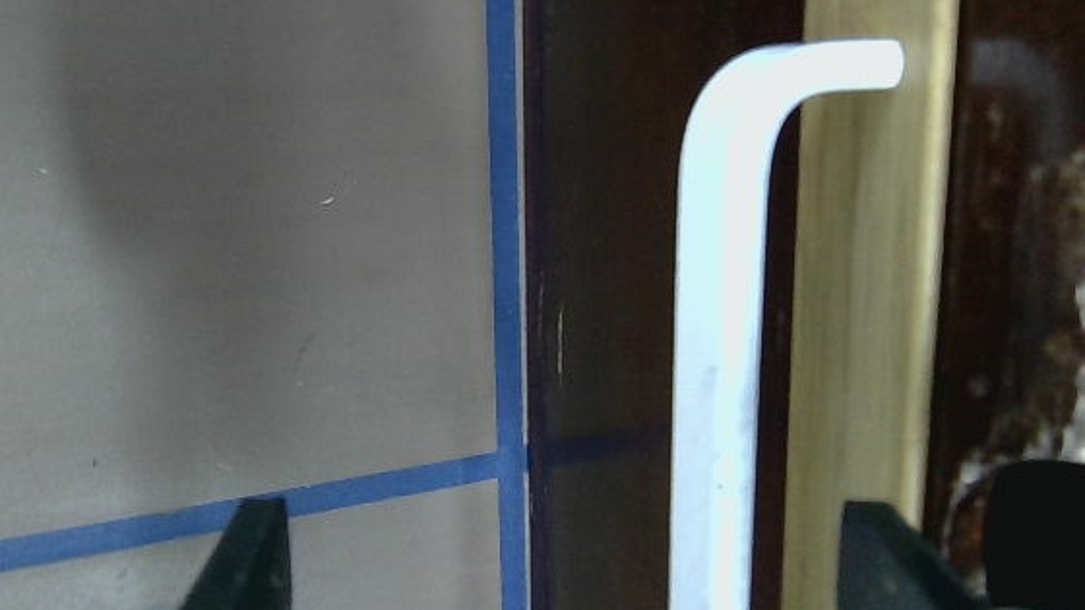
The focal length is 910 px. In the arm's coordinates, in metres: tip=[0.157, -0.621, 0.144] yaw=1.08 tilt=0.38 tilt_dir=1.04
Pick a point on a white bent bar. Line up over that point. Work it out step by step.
White bent bar: pixel (717, 345)
Going straight down, the gripper lands at: (362, 261)
Offset right in the image ~ 0.017 m
Offset up in the image ~ 0.026 m (measured in the arm's xy plane; from this camera angle, the point appears below the landing spot)
Image right, in the arm's axes = (cos(yaw), sin(yaw)) = (cos(1.08), sin(1.08)) = (0.471, 0.882)
Image up, in the arm's axes = (-sin(yaw), cos(yaw)) = (-0.882, 0.471)
Move = offset right * image right + offset up * image up = 0.017 * (0.471, 0.882) + 0.026 * (-0.882, 0.471) = (-0.015, 0.027) m
New position = tip + move = (0.157, -0.621) + (-0.015, 0.027) = (0.142, -0.594) m
Distance to move = sqrt((-0.015)**2 + 0.027**2) = 0.031 m
Already lined up (within 0.02 m)? 0.031 >= 0.02, so no
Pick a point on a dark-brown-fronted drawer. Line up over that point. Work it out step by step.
Dark-brown-fronted drawer: pixel (620, 153)
Going straight down, the gripper lands at: (362, 261)
Offset right in the image ~ 0.055 m
Offset up in the image ~ 0.040 m
Image right, in the arm's axes = (cos(yaw), sin(yaw)) = (cos(1.08), sin(1.08)) = (0.471, 0.882)
Image up, in the arm's axes = (-sin(yaw), cos(yaw)) = (-0.882, 0.471)
Move = offset right * image right + offset up * image up = 0.055 * (0.471, 0.882) + 0.040 * (-0.882, 0.471) = (-0.009, 0.067) m
New position = tip + move = (0.157, -0.621) + (-0.009, 0.067) = (0.148, -0.554) m
Distance to move = sqrt((-0.009)**2 + 0.067**2) = 0.068 m
Already lined up (within 0.02 m)? 0.068 >= 0.02, so no
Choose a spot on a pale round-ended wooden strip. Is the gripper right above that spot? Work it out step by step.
Pale round-ended wooden strip: pixel (872, 250)
Going straight down, the gripper lands at: (362, 261)
Offset right in the image ~ 0.045 m
Offset up in the image ~ 0.037 m
Image right, in the arm's axes = (cos(yaw), sin(yaw)) = (cos(1.08), sin(1.08)) = (0.471, 0.882)
Image up, in the arm's axes = (-sin(yaw), cos(yaw)) = (-0.882, 0.471)
Move = offset right * image right + offset up * image up = 0.045 * (0.471, 0.882) + 0.037 * (-0.882, 0.471) = (-0.011, 0.057) m
New position = tip + move = (0.157, -0.621) + (-0.011, 0.057) = (0.146, -0.564) m
Distance to move = sqrt((-0.011)**2 + 0.057**2) = 0.058 m
Lined up (within 0.02 m)? 0.058 >= 0.02, so no
